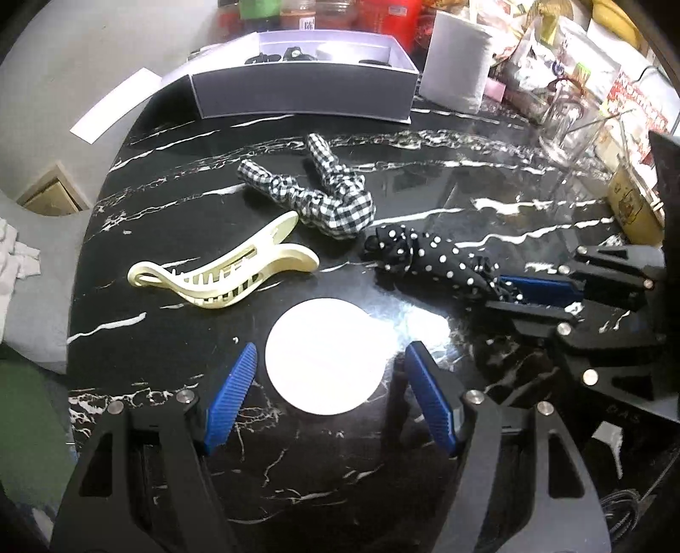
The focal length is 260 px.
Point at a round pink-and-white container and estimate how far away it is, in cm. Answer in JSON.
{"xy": [324, 355], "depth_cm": 10.3}
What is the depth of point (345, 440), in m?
0.105
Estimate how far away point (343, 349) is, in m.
0.105
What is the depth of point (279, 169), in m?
0.185
